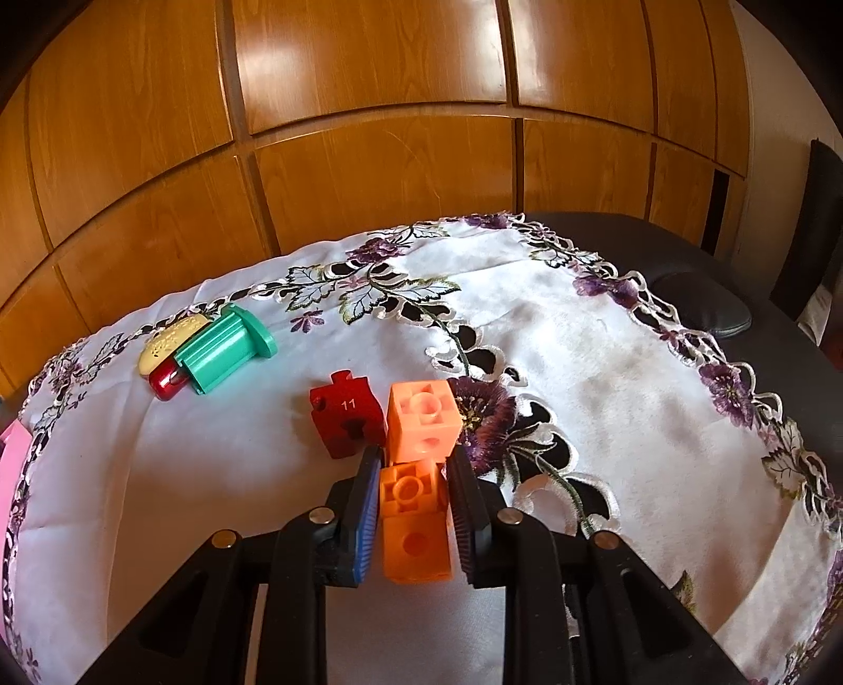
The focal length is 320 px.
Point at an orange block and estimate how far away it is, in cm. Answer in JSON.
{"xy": [422, 414], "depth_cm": 10.3}
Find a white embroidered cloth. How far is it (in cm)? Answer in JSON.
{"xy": [680, 460], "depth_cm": 11.5}
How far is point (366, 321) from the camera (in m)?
0.23
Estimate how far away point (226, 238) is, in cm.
36.9
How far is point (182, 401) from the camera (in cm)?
18.3
